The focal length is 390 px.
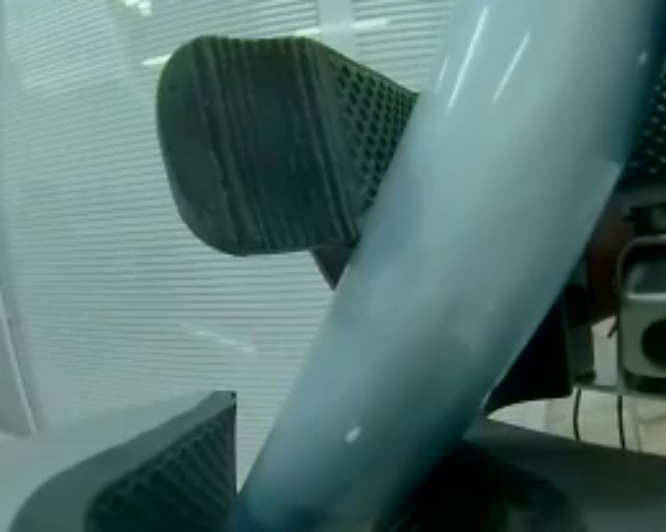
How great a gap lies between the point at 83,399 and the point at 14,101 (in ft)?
3.46

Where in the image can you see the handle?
(484, 188)

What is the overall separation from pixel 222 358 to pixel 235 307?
6.55 inches

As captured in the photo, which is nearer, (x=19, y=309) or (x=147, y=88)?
(x=147, y=88)

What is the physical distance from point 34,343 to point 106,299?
1.348ft

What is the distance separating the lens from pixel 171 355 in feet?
3.60

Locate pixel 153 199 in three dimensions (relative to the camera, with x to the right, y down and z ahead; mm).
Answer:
(-497, -177, 990)

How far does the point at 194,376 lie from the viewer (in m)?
1.11

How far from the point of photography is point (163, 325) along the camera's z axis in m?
1.08

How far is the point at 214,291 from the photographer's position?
1.03 metres

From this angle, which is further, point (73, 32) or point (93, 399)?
point (93, 399)

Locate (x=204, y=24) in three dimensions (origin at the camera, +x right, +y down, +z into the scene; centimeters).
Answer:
(-33.4, -63.6, 86.3)

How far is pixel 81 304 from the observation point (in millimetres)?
1092

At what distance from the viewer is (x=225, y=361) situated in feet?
3.55

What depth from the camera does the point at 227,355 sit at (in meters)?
1.08

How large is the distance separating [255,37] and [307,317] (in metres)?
0.75

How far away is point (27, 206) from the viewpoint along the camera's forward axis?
3.392 ft

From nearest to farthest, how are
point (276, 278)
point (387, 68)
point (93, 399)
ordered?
point (387, 68), point (276, 278), point (93, 399)
